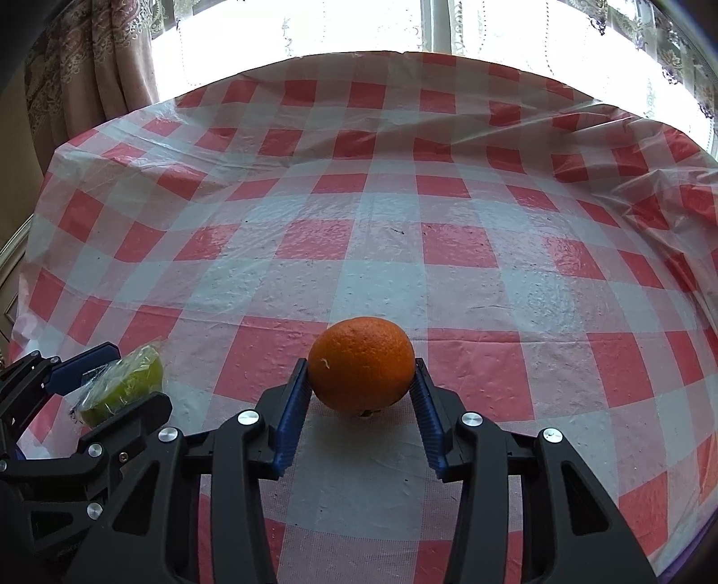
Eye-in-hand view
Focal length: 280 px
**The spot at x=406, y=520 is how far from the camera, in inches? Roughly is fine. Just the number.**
3

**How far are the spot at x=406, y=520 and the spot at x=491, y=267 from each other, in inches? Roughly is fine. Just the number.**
7

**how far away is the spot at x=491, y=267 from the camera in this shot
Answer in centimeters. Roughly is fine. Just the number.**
19

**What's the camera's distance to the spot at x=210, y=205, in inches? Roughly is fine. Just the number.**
12

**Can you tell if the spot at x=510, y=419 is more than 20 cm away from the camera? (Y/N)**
N.

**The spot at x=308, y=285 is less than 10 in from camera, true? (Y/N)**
Y.

